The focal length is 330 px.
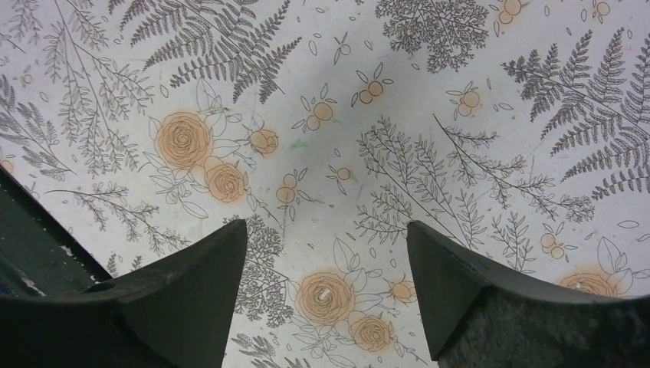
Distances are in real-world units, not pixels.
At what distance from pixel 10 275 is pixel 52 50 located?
0.172 metres

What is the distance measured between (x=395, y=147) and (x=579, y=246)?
0.137m

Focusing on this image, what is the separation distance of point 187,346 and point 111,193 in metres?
0.196

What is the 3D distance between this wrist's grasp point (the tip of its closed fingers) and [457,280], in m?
0.069

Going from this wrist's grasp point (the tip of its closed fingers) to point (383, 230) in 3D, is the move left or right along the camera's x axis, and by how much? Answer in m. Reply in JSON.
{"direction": "right", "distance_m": 0.038}

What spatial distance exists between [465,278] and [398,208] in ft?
0.449

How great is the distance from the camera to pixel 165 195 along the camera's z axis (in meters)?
0.235

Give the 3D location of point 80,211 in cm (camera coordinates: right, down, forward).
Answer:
(-18.3, 1.8, 24.2)

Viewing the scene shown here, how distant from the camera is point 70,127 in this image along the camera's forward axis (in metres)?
0.235

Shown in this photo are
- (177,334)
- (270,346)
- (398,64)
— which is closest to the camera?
(177,334)

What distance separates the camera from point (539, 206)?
215 mm

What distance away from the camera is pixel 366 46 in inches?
8.36

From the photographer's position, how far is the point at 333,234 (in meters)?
0.228

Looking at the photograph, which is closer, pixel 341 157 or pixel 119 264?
pixel 341 157

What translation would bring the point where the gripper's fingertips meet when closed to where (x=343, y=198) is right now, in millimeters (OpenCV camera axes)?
(11, -10, 76)

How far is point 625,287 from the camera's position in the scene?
0.217 meters

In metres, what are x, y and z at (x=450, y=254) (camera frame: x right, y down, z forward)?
(0.037, 0.020, 0.100)

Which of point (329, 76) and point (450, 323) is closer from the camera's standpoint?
point (450, 323)

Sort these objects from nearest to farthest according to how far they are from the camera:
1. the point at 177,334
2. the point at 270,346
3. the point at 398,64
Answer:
1. the point at 177,334
2. the point at 398,64
3. the point at 270,346

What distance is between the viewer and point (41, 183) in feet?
0.795

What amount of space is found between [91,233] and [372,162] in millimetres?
211

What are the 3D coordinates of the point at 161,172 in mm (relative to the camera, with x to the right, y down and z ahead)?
(-118, -11, 234)

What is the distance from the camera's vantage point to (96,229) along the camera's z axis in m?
0.243

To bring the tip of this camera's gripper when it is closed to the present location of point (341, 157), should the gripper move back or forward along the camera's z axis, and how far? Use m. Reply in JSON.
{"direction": "forward", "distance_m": 0.073}

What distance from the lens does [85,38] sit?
0.745 ft

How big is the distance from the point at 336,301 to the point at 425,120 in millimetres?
137
